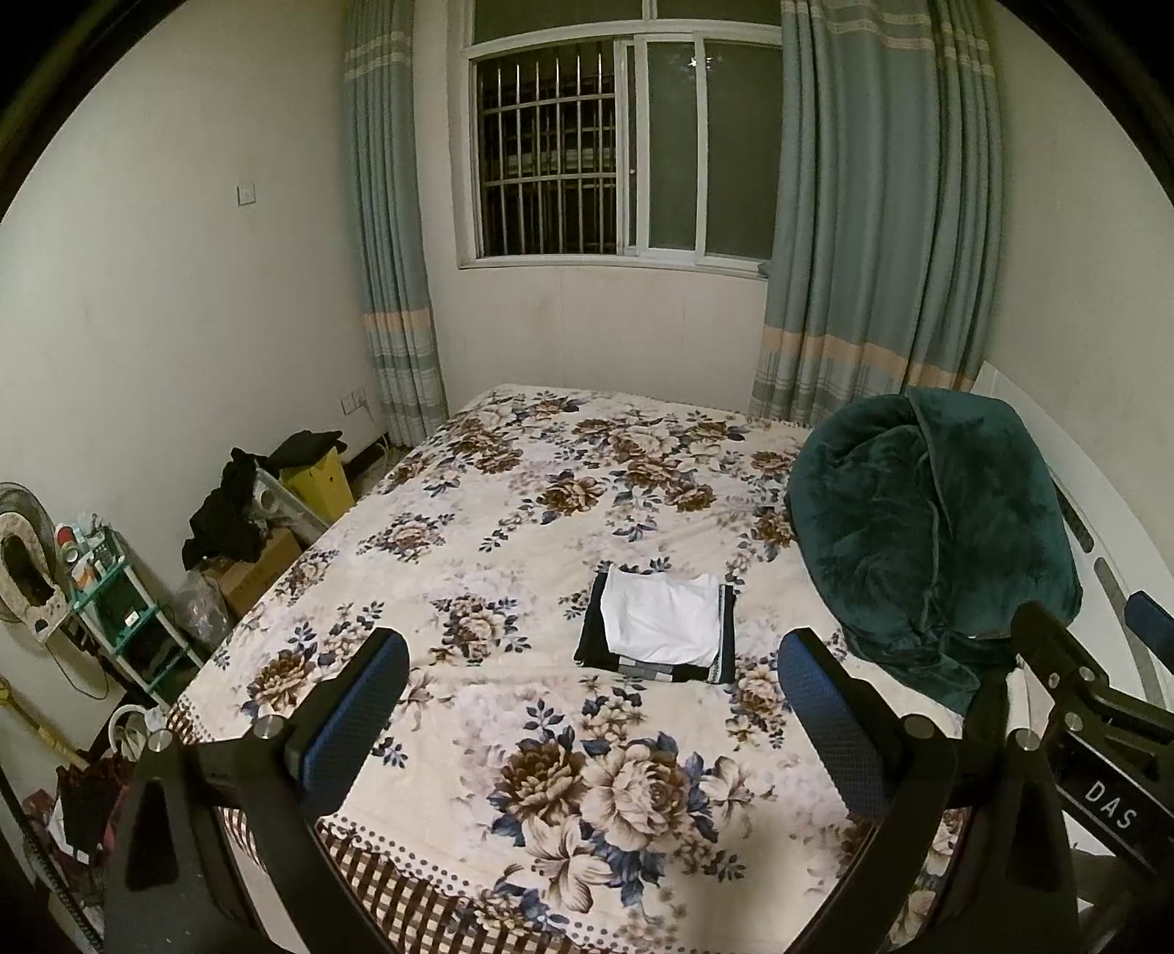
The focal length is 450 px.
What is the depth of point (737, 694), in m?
0.71
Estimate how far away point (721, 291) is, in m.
1.48
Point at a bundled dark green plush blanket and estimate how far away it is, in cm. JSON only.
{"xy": [927, 521], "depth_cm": 77.1}
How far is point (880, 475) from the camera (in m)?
0.85
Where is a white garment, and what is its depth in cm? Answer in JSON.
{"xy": [662, 621], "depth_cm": 80.1}
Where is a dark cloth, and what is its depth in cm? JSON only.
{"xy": [593, 650], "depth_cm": 78.1}
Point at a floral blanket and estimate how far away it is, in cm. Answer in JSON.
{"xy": [532, 803], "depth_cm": 56.0}
